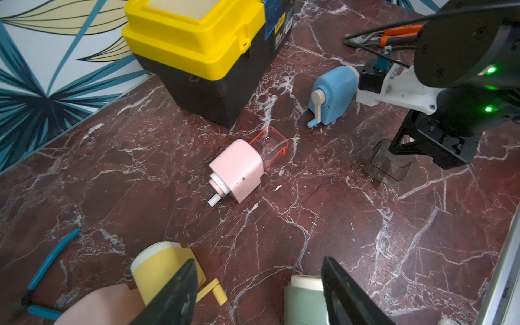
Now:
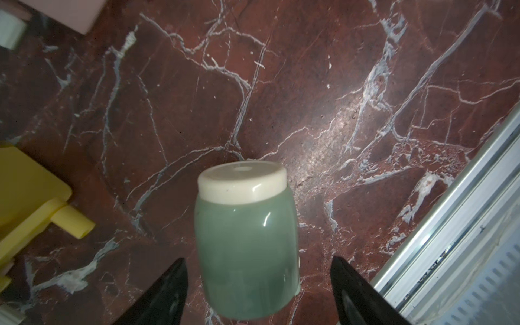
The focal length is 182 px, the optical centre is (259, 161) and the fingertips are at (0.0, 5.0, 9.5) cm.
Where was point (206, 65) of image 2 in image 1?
[287, 220]
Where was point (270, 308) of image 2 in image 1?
out of view
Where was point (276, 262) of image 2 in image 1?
out of view
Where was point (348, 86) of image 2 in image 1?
[365, 241]
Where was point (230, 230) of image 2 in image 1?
[312, 304]
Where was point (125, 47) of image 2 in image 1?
[252, 209]
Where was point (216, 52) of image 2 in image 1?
[293, 215]
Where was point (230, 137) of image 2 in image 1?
[297, 261]
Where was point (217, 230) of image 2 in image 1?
[307, 304]
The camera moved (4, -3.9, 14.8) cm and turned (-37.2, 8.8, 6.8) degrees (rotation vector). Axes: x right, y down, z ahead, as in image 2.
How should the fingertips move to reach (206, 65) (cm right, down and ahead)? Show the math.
Same point in image 1: (287, 220)
Lens distortion: small
With the camera's turn undone = (287, 220) rotated by (37.2, -8.8, -6.8) degrees = (258, 95)
Shift in x = 258 − 206 = 52 px
Pixels from centre = 258 − 259 = -1 px
Depth = (focal length × move right − pixels from centre × move ahead) / shift = (182 × 4 − (-1) × 14.8) / 52 = (728 − (-14.8)) / 52 = 742.8 / 52 = 14.3 cm
Right of the camera ≈ -4.2 cm
Down from the camera ≈ -7.1 cm
Offset = (right, down, depth) − fingertips = (-4.2, -7.1, 14.3) − (0.0, 5.0, 9.5) = (-4.2, -12.1, 4.8) cm
Is that point where the fingertips would close? no
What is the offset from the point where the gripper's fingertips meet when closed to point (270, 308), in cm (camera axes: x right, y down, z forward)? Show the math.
Same point in image 1: out of view, so can't triangulate
Depth ≈ 8.9 cm
Right of the camera ≈ 0.5 cm
Down from the camera ≈ 6.8 cm
Offset = (right, down, depth) − fingertips = (0.5, 6.8, 8.9) − (0.0, 5.0, 9.5) = (0.5, 1.8, -0.6) cm
Is that point where the fingertips would close? maybe
